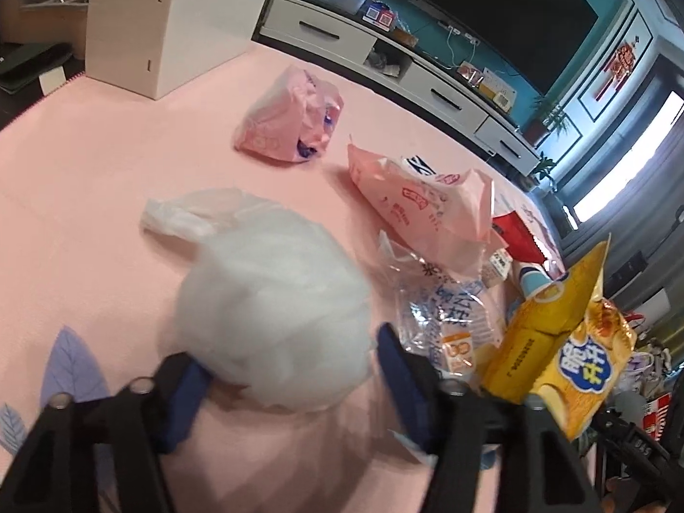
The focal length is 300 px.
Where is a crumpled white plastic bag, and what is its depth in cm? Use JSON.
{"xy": [270, 300], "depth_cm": 7.9}
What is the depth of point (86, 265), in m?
0.120
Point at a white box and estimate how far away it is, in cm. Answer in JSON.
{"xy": [167, 17], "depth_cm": 14.8}
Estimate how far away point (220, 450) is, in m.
0.100
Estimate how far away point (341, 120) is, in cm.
28.8
